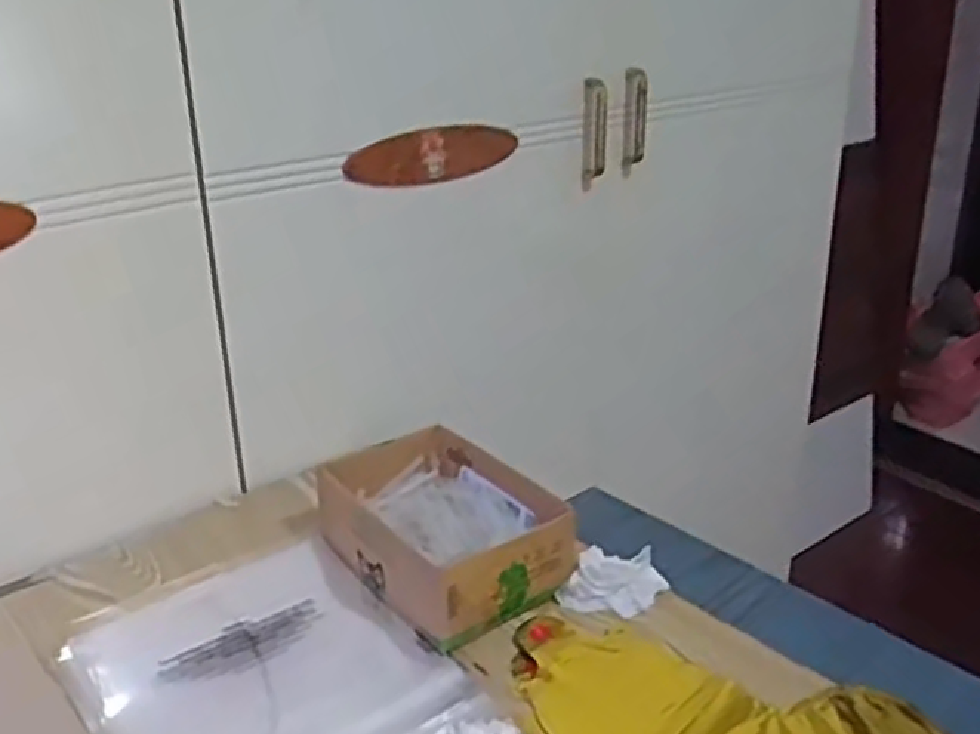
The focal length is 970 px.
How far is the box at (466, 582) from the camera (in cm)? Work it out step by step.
Edge pixels: (358, 451), (537, 606)
Real span ≈ 18.3 cm
Apparent span = sqrt((537 - 358)^2 + (606 - 451)^2) = 237 px
Distance from the camera = focal length * real span / apparent span = 970 * 18.3 / 237 = 74.9 cm
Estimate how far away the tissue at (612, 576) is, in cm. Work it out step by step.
Edge pixels: (557, 591), (669, 589)
Real span ≈ 8.5 cm
Apparent span = sqrt((669 - 557)^2 + (591 - 589)^2) = 112 px
Distance from the camera = focal length * real span / apparent span = 970 * 8.5 / 112 = 73.6 cm
